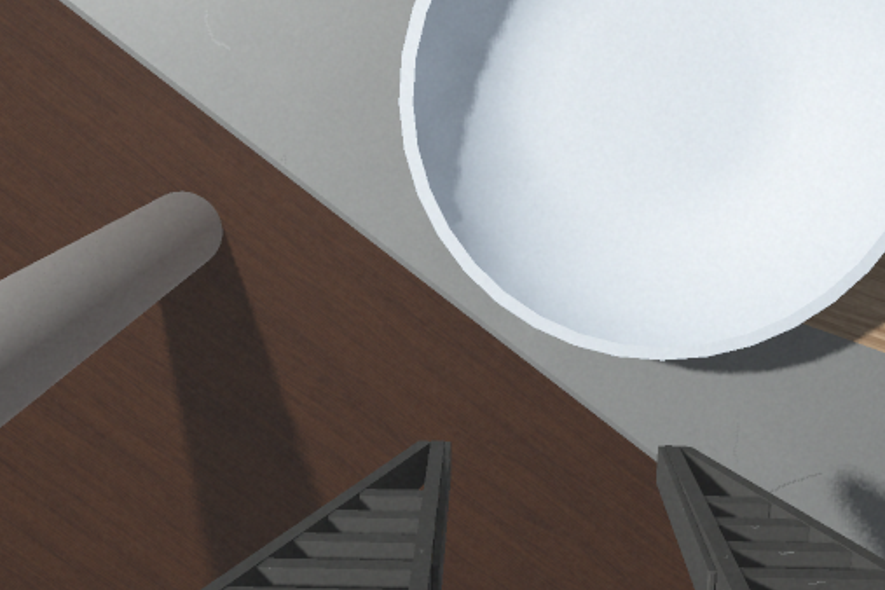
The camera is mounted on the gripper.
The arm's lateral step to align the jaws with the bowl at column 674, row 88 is 35 millimetres to the right.
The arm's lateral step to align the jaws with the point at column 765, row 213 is 57 millimetres to the right.
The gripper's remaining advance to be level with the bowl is 116 millimetres.
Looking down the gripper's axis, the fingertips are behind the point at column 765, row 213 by 111 millimetres.
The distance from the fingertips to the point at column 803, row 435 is 149 millimetres.
